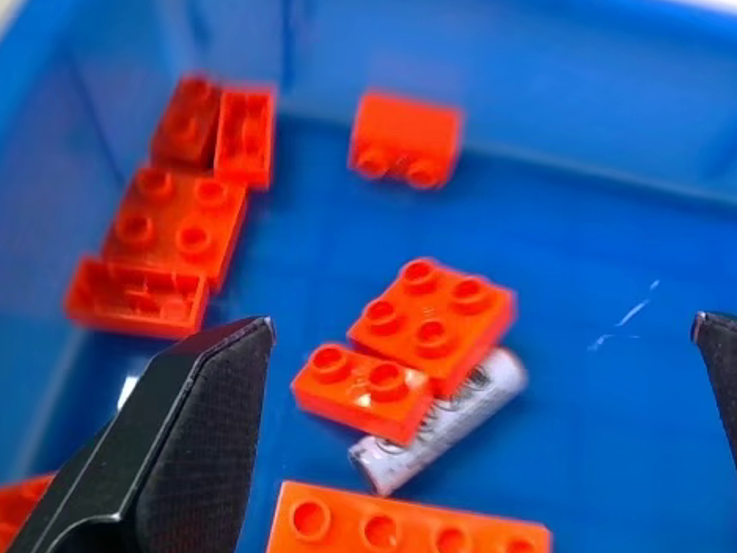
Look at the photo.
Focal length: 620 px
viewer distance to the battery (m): 0.154
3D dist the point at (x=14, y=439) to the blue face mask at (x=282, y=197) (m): Not visible
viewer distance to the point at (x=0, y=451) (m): 0.137
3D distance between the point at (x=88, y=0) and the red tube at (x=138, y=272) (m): Not found
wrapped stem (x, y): No wrapped stem in this image
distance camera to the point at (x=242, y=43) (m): 0.190
